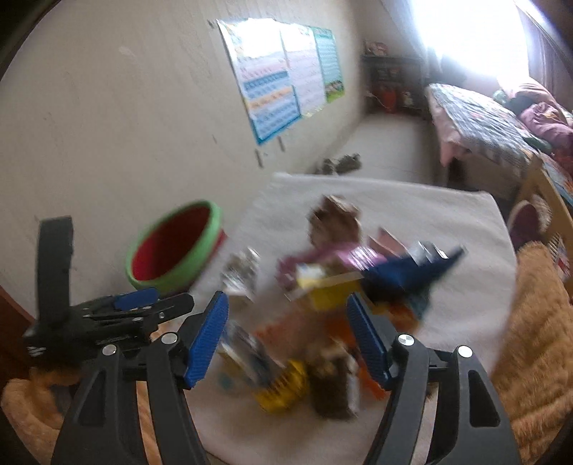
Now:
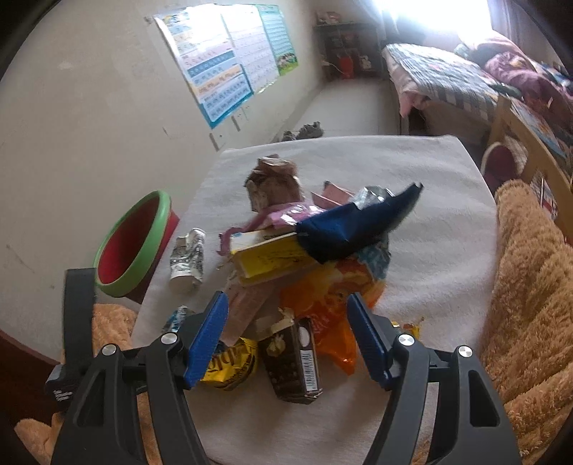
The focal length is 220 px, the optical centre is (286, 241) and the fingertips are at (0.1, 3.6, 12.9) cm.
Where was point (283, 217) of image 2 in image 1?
[348, 258]
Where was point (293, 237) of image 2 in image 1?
[360, 280]
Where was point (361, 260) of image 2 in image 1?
[407, 304]
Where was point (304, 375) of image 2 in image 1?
[348, 397]
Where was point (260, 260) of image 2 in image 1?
[327, 296]
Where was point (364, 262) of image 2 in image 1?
[409, 307]
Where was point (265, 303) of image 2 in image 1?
[316, 329]
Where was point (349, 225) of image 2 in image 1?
[405, 276]
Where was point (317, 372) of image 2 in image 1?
[359, 395]
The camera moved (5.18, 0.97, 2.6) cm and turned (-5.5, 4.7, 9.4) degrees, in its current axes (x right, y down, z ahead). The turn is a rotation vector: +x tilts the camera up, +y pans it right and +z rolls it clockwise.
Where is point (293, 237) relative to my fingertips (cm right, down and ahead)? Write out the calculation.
Match in image 1: (360, 280)
Lens distortion: small
Corrected for the turn = (360, 280) rotated by (5.5, -4.7, -9.4) degrees = (343, 247)
Parallax in x = 343 - 293 = 50 px
Pixels from centre = 343 - 286 = 57 px
Depth = (focal length * move right - pixels from centre * move ahead) / parallax = (220 * 5.18 - 57 * 2.6) / 50 = (1139.6 - 148.2) / 50 = 991.4 / 50 = 19.8 cm
Right of the camera = (x - centre x) * depth / focal length = (293 - 286) * 19.8 / 220 = 0.6 cm
Down from the camera = (y - centre y) * depth / focal length = (237 - 241) * 19.8 / 220 = -0.4 cm
From the fingertips = (right, down, depth) - fingertips = (0.6, -0.4, 19.8) - (0.1, 3.6, 12.9) = (0.5, -4.0, 6.9) cm
Would closing now pinch that exact spot? no
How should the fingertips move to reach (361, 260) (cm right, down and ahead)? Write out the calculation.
Match in image 1: (407, 304)
Lens distortion: too large to triangulate
Estimated depth: about 18.1 cm
Right of the camera: about 6.4 cm
Down from the camera: about 1.6 cm
From the fingertips = (right, down, depth) - fingertips = (6.4, 1.6, 18.1) - (0.1, 3.6, 12.9) = (6.3, -2.0, 5.2) cm
Would closing now pinch that exact spot? no
